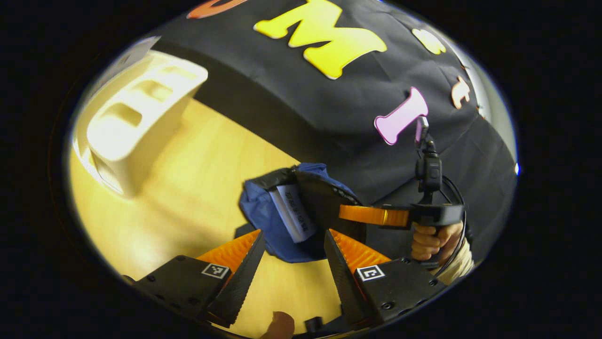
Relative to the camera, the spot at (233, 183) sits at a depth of 332 millimetres.
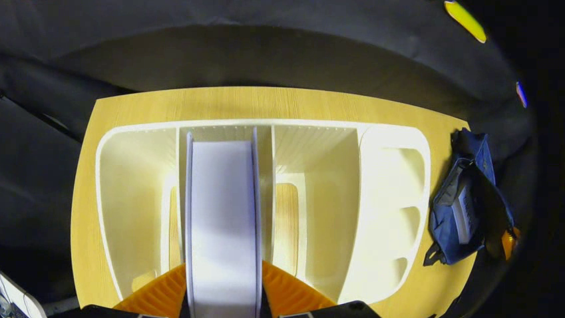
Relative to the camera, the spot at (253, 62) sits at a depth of 323 millimetres.
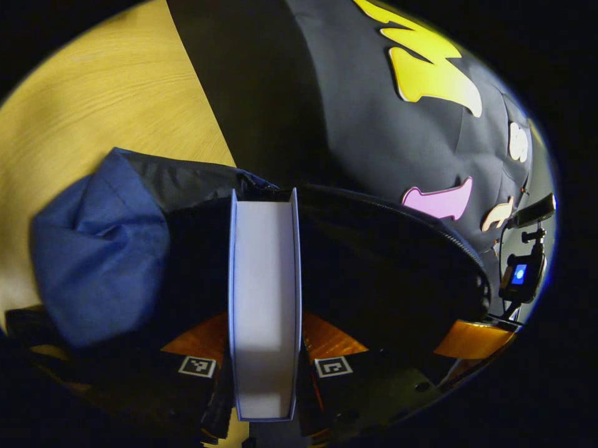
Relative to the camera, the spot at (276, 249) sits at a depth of 109 millimetres.
